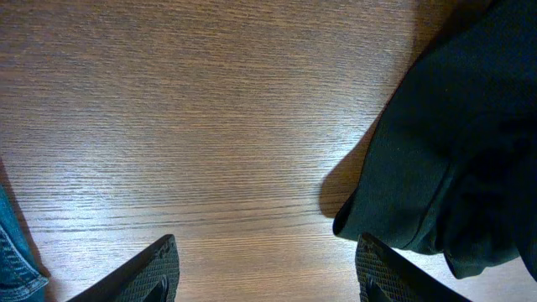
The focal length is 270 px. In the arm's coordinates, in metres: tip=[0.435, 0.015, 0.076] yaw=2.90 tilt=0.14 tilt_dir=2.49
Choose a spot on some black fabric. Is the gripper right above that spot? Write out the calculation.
Black fabric: at (442, 200)
Going straight down, the gripper lands at: (250, 138)
Error right in the picture ≈ 0.148 m
Error up in the picture ≈ -0.058 m
Picture right, in the arm's axes = (cos(yaw), sin(yaw)) = (cos(2.90), sin(2.90)) = (-0.971, 0.239)
Picture up, in the arm's axes = (-sin(yaw), cos(yaw)) = (-0.239, -0.971)
Move = error right · picture right + error up · picture up = 0.148 · (-0.971, 0.239) + (-0.058) · (-0.239, -0.971) = (-0.130, 0.092) m
Target = tip + move = (0.435, 0.015) + (-0.130, 0.092) = (0.305, 0.107) m
Distance to move = √((-0.130)² + 0.092²) = 0.159 m
Lined up (within 0.02 m)? 0.159 ≥ 0.02, so no
